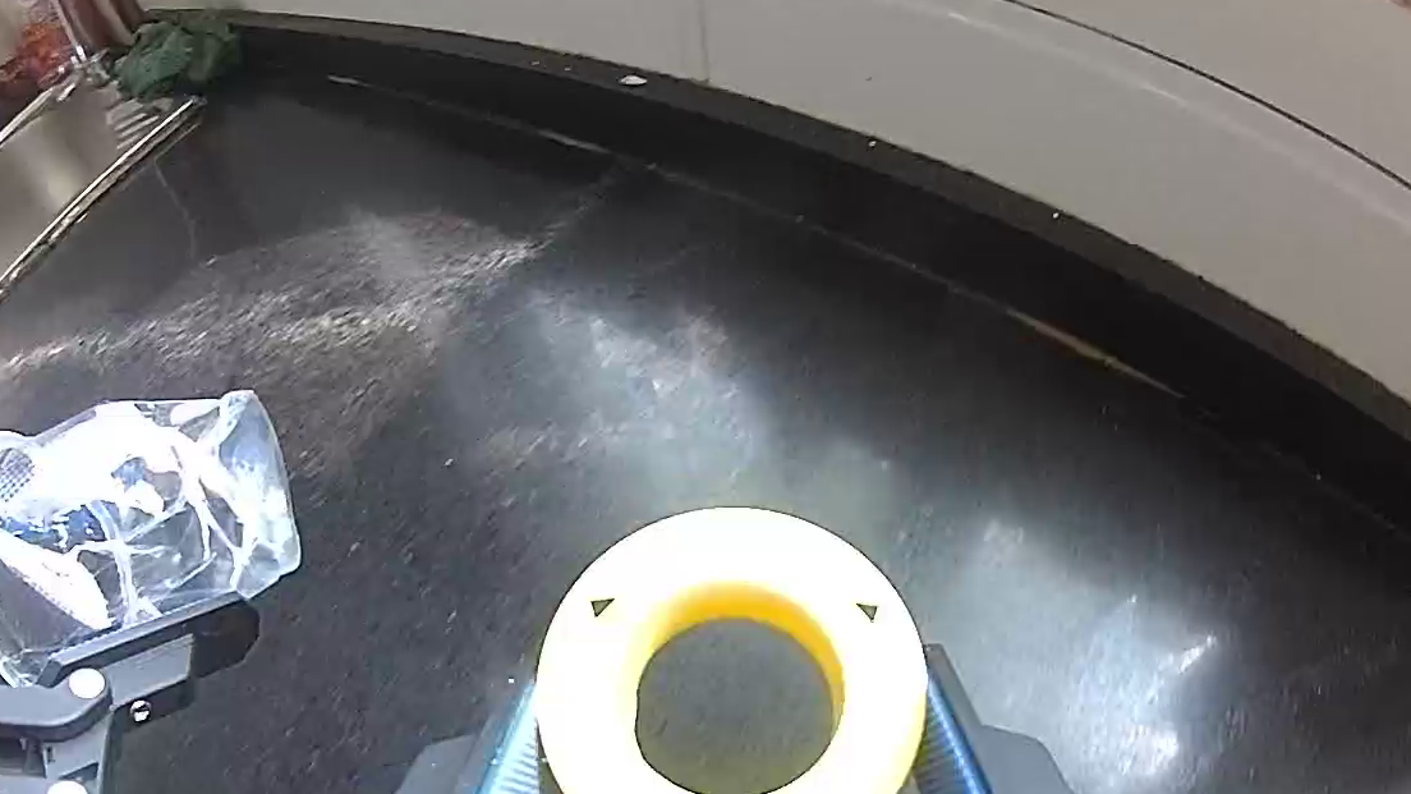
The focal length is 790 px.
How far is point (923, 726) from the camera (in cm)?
10.4
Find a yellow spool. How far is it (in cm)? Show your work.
Position in the image: (725, 560)
Endpoints: (537, 696), (924, 696)
Size in the image = 924 - 537 = 387 px
Actual size ≈ 5.4 cm
Depth = focal length × actual size / size in the image = 790 × 5.4 / 387 = 11.0 cm
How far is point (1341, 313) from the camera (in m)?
0.20
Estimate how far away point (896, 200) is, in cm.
27.2
